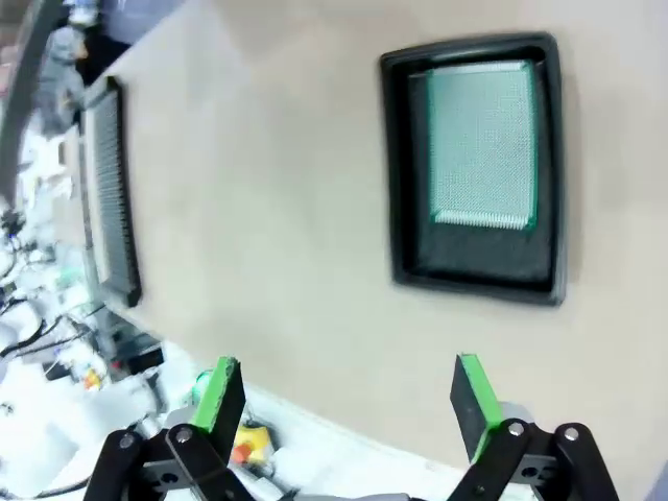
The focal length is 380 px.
By my estimate, the tray at (x=399, y=177) is 28.5cm from the camera.
The image puts the spot at (x=521, y=364) at a depth of 27.2cm.
The nearer to the camera, of the spot at (x=462, y=308) and the spot at (x=169, y=367), is the spot at (x=462, y=308).
A string stretched from the spot at (x=462, y=308) to the tray at (x=399, y=177) would measure 11.9cm.
The spot at (x=429, y=355) appears at a camera distance of 32.7cm.
Of the spot at (x=447, y=380) and the spot at (x=222, y=469), the shallower in depth is the spot at (x=222, y=469).
The straight-line distance between the spot at (x=521, y=364) and the spot at (x=376, y=205) is 18.6cm.
